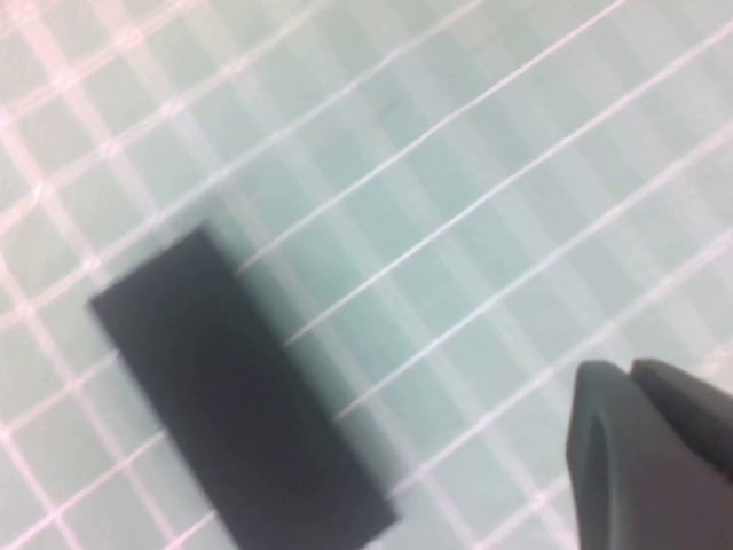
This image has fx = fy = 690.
Q: Which is more close to camera, the spot at column 624, row 24 or the spot at column 302, row 399?
A: The spot at column 302, row 399.
Q: Which one is deeper in the image, the spot at column 381, row 204 or the spot at column 669, row 398?
A: The spot at column 381, row 204.
Q: Need depth of the spot at column 654, row 140 from the camera. Use inches.
A: 16.0 inches.
